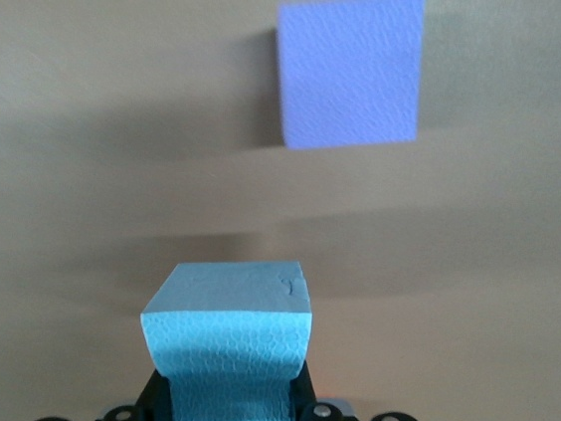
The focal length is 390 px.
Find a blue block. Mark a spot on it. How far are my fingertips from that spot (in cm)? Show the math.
Where the fingertips would meet: at (232, 380), depth: about 16.4 cm
Blue block: at (349, 55), depth: about 15.4 cm
Forward = object depth - fingertip depth = 15.4 - 16.4 = -1.0 cm
Right of the fingertips: about 4.8 cm
Down from the fingertips: about -13.4 cm
Straight-line distance = sqrt(forward^2 + right^2 + down^2) = sqrt((-1.0)^2 + 4.8^2 + (-13.4)^2) = 14.3 cm
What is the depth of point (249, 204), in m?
0.244
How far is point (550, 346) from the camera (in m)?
0.280
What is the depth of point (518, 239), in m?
0.248
